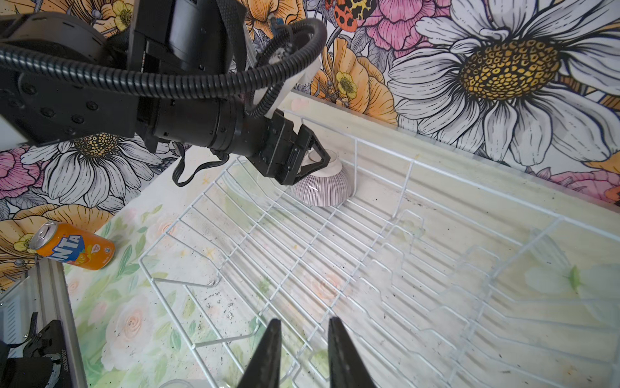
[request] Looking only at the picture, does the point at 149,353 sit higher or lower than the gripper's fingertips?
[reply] Lower.
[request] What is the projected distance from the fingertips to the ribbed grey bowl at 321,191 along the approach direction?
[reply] 26.1 centimeters.
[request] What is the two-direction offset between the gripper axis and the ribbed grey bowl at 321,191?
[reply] 3.3 centimeters right; 5.3 centimeters down.
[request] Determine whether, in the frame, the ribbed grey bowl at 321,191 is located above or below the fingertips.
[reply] Above.
